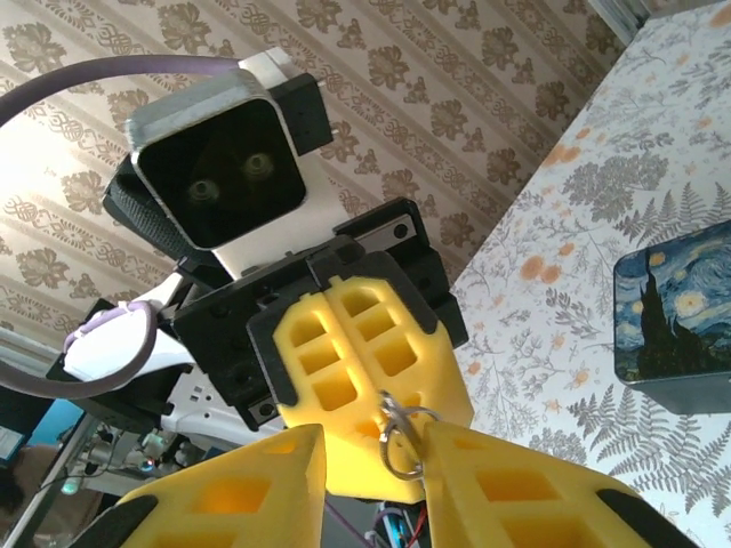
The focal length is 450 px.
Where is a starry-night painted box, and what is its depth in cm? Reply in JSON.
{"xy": [674, 284], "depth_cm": 36.1}
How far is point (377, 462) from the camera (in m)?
0.11
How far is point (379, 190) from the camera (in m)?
0.77
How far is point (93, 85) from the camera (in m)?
0.63
